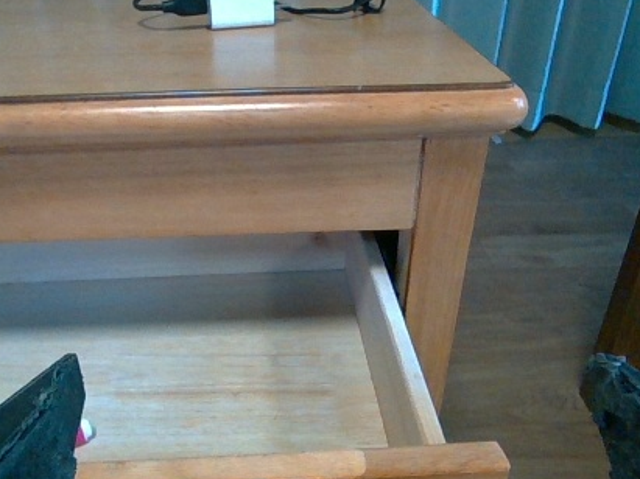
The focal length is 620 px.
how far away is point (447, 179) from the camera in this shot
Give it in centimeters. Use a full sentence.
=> From the lens, point (447, 179) is about 36.4 cm away.
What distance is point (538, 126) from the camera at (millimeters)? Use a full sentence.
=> The camera sees point (538, 126) at a depth of 1627 mm.
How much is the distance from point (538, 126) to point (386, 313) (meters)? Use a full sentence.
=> The distance separating point (538, 126) and point (386, 313) is roughly 1.398 m.
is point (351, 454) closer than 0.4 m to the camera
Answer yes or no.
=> Yes
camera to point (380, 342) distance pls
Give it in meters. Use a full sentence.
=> Seen from the camera, point (380, 342) lies at a depth of 0.390 m.
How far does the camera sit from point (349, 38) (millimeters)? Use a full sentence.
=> The depth of point (349, 38) is 426 mm.
